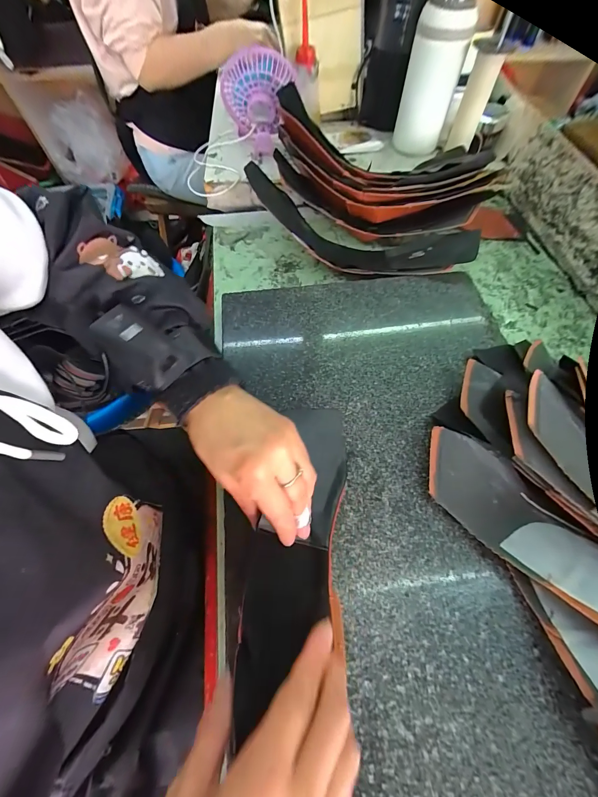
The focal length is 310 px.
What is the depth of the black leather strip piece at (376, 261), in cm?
43.8
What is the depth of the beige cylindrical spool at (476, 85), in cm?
49.9
